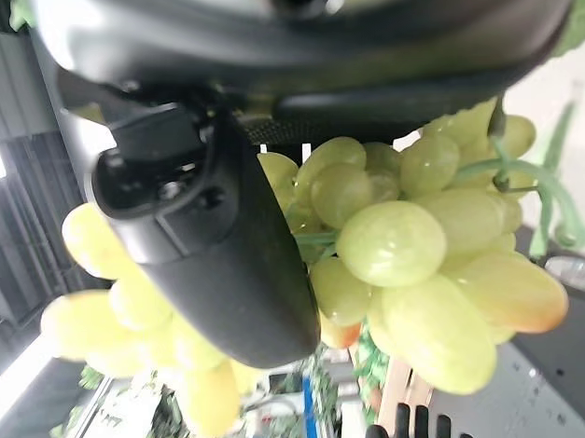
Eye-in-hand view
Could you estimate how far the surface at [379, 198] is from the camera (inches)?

3.5 in

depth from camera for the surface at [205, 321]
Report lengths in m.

0.066 m

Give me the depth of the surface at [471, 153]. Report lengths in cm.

10.0 cm

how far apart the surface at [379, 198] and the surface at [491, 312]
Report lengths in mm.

45 mm

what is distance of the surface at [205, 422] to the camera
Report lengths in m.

0.090 m

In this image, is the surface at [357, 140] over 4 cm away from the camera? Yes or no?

yes

